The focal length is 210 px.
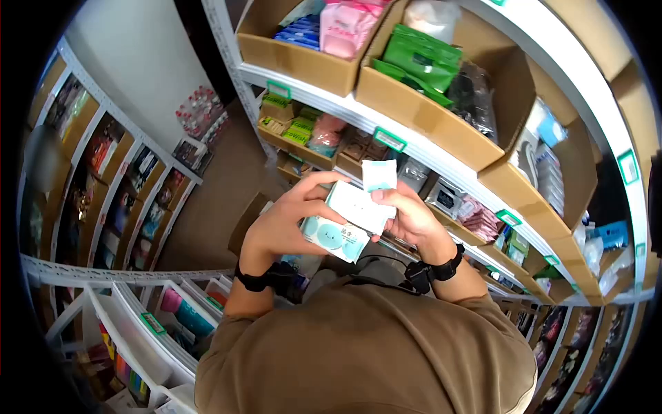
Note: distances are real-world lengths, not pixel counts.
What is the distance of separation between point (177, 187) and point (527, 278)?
233.5 cm

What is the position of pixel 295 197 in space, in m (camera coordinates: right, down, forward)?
(-0.064, -0.009, 0.282)

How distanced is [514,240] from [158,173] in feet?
6.749

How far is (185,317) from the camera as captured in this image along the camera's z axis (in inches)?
19.63

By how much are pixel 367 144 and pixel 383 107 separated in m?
0.332

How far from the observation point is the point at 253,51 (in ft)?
1.266

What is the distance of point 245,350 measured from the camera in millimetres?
196

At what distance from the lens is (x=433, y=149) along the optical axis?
0.405m

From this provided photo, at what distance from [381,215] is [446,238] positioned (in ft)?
0.405

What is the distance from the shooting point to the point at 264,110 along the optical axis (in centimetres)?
64.6

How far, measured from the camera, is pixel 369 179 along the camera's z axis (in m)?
0.296

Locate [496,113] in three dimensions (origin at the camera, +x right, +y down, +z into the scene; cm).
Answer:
(36.1, -21.3, 36.6)

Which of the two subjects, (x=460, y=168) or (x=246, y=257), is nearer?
(x=246, y=257)

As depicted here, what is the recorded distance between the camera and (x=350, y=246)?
0.282m

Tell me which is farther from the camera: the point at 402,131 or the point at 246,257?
the point at 402,131

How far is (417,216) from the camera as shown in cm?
27.7

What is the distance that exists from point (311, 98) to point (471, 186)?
409 mm

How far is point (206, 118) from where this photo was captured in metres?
1.376

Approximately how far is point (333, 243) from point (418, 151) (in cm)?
27.2

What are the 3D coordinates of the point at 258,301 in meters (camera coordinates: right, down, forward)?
(-0.144, 0.167, 0.320)
